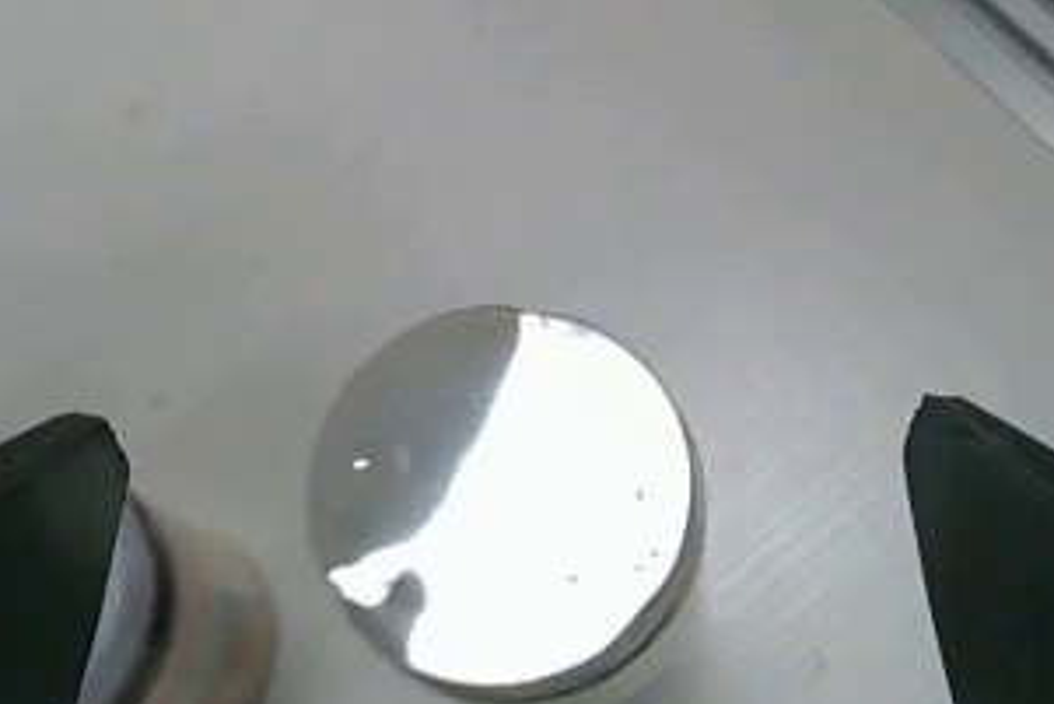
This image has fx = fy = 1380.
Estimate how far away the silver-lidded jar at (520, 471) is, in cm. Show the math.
Real span ≈ 5.6 cm
Edges: (437, 685), (579, 323)
Span in the image = √((579 − 437)² + (685 − 323)²) = 389 px
Distance = focal length × real span ÷ span in the image = 1380 × 5.6 ÷ 389 = 19.9 cm
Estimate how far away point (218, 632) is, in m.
0.30
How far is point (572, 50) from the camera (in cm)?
40.2
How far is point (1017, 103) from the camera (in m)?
0.39
